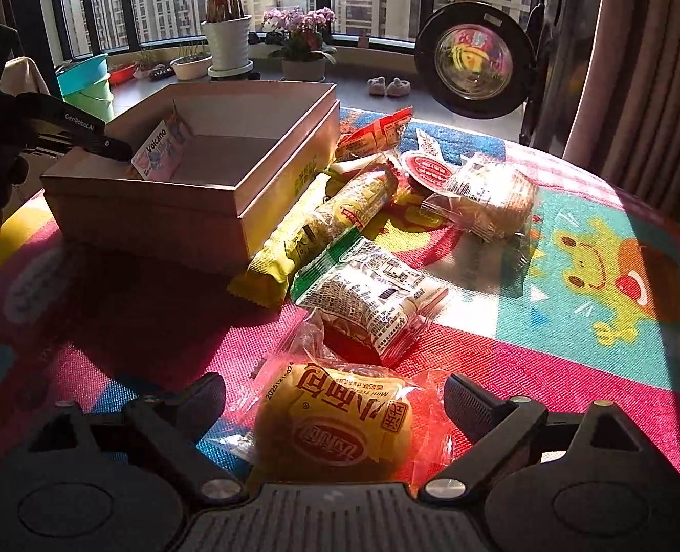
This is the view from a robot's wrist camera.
**Question:** does the camera sit more than 13cm from the colourful cartoon-animal play mat seen at 584,269
Reply YES or NO.
**Answer:** YES

**Question:** Quick check: how far is the colourful cartoon-animal play mat seen at 584,269 from the point at 504,350?
**Answer:** About 11.5cm

**Question:** Is the camera closer to the point at 499,346 than to the point at 220,91? Reply YES or NO.
**Answer:** YES

**Question:** How far from the camera would you say the point at 47,372 is?
**Answer:** About 18.4cm

